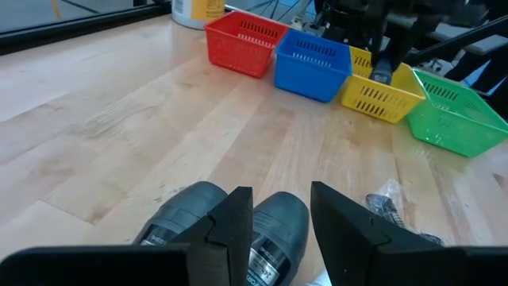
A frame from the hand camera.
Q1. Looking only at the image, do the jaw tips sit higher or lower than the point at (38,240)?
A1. higher

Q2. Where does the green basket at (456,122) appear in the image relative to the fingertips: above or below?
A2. above

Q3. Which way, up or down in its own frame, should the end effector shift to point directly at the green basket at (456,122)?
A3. down

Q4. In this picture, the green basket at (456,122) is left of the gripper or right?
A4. right

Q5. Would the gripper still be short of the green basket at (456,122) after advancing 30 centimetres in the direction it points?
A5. nope

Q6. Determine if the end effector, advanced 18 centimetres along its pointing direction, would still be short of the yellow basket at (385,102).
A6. yep

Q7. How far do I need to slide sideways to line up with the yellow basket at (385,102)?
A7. 17.6 centimetres to the right

